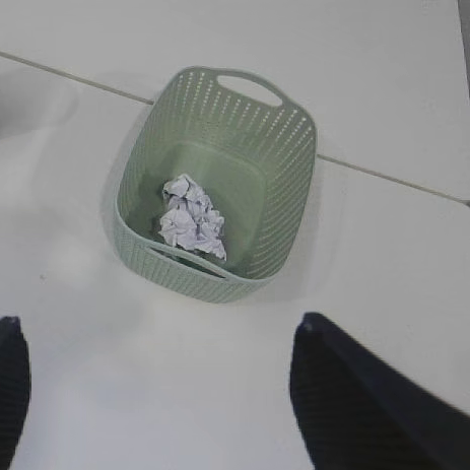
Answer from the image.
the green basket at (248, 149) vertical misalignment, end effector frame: 7.7 centimeters down
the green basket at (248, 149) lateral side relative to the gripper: right
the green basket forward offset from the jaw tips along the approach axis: 42.3 centimeters
